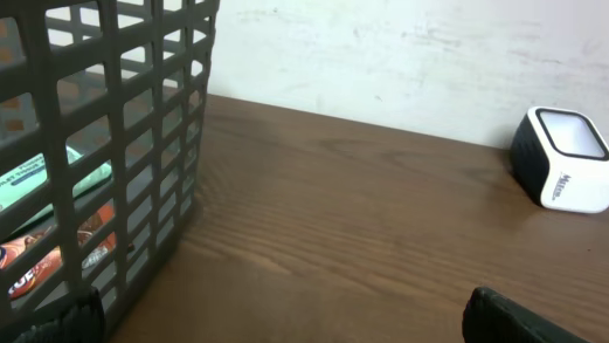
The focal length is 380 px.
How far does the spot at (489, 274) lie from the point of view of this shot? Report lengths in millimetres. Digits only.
359
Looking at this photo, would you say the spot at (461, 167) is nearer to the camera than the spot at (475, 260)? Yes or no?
no
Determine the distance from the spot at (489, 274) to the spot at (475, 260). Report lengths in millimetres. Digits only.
18
